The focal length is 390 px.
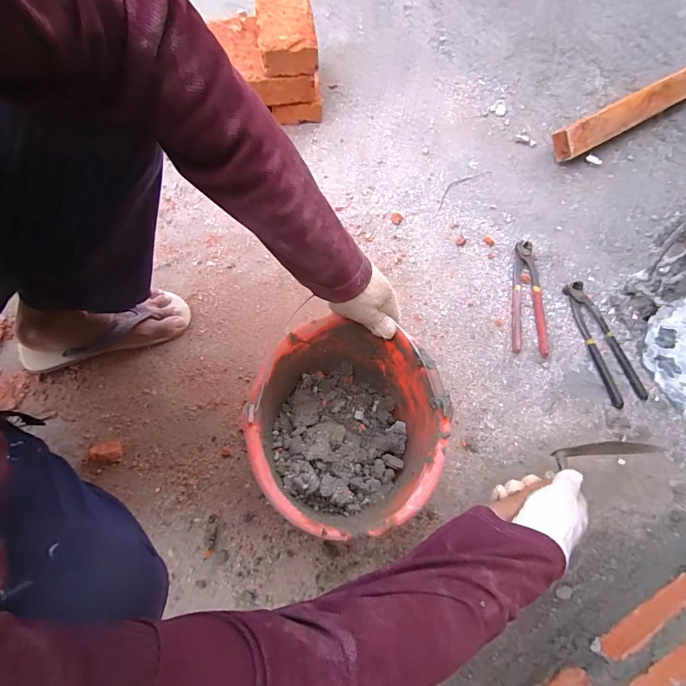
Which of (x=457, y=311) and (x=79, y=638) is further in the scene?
(x=457, y=311)

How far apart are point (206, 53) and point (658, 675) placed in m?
0.65

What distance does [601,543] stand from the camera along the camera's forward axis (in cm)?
54.8

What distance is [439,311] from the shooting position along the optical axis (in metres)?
0.68

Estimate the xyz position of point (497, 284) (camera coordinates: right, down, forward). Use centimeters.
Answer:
(27.7, -10.5, 70.5)

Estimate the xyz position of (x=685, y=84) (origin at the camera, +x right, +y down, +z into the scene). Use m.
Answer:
(0.761, -0.576, 0.881)

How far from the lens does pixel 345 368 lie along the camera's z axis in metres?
0.56

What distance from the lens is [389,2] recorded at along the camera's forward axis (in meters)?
1.01

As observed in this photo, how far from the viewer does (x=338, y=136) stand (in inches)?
32.75

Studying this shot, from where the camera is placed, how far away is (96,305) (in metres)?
0.52

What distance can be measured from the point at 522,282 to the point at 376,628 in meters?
0.61

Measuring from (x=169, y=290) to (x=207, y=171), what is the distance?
0.40m

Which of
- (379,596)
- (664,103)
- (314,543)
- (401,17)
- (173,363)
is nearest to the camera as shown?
(379,596)

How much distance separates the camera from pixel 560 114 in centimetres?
88.3

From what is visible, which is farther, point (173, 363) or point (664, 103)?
point (664, 103)

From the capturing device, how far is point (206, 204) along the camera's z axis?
74.2cm

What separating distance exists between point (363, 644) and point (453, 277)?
23.01 inches

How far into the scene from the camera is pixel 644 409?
624mm

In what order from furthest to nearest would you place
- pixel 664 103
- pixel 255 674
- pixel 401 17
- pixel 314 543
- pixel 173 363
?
1. pixel 401 17
2. pixel 664 103
3. pixel 173 363
4. pixel 314 543
5. pixel 255 674

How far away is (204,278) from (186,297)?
4.8 centimetres

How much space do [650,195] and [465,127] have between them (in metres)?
0.40

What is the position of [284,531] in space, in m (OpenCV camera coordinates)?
(-0.082, 0.261, 0.541)

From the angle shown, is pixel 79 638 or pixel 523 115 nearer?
pixel 79 638
